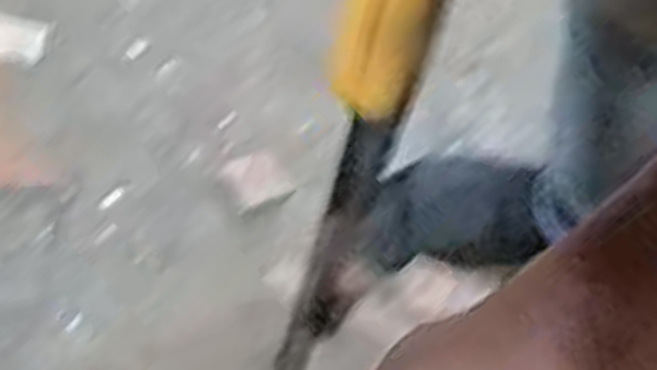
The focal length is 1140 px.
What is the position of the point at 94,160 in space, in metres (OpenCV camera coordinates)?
(-0.243, -0.026, 1.171)

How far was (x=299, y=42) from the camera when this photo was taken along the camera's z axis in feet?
4.085

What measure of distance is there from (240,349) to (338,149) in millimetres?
236

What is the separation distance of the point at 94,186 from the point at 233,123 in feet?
0.532

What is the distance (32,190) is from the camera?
1.150 meters

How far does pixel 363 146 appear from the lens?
1.206 meters

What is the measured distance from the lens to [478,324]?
0.356m

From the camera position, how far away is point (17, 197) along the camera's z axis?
114.5 centimetres

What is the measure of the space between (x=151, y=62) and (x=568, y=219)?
1.524 ft

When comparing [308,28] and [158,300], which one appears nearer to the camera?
[158,300]

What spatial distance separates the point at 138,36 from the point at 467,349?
93.5cm

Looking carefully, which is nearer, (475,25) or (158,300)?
(158,300)

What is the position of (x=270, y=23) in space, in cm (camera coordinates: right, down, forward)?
(-6.3, -17.6, 124.8)

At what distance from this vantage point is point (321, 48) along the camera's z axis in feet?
4.089

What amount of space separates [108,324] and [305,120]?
0.299 meters

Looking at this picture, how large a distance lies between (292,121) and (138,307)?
0.844ft

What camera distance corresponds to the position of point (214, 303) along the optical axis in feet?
3.732

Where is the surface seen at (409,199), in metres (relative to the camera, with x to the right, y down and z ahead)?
(0.083, 0.015, 1.179)

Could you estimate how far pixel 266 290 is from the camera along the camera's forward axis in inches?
45.19

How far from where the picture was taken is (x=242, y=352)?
44.25 inches
